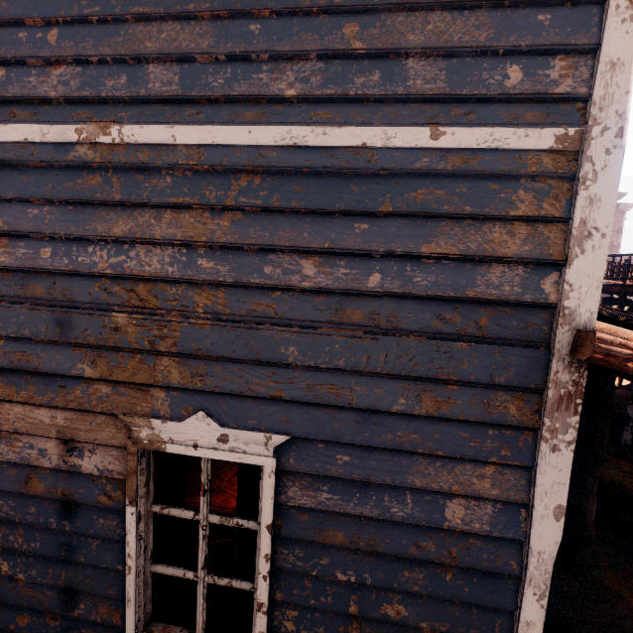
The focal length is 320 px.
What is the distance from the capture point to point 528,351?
1.65 meters

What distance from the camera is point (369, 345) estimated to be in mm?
1748

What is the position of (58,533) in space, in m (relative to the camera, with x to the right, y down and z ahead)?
(-1.75, 1.47, 2.15)

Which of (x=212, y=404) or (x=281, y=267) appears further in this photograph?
(x=212, y=404)

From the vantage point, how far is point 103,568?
2134 mm

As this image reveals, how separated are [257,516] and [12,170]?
2679mm

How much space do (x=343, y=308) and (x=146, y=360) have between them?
1249 millimetres

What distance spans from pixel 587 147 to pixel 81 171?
2714 millimetres

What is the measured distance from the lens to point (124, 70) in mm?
1795

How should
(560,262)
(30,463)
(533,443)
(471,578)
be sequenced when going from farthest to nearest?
(30,463), (471,578), (533,443), (560,262)

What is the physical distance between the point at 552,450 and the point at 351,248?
150 cm

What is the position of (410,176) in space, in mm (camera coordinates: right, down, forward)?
(489, -733, 1659)

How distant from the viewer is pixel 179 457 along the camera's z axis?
2162mm

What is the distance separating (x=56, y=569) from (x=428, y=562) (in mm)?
2476

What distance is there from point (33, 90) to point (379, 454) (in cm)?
293

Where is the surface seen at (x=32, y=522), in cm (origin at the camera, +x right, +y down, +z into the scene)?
(-193, 140, 215)

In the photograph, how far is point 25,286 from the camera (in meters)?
2.01

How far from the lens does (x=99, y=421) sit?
203cm

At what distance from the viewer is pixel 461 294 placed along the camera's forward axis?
1.66 metres

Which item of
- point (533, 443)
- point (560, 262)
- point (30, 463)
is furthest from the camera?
point (30, 463)

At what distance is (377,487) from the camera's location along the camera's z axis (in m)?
1.84

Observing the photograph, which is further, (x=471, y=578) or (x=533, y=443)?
(x=471, y=578)

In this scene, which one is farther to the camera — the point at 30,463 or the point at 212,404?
the point at 30,463
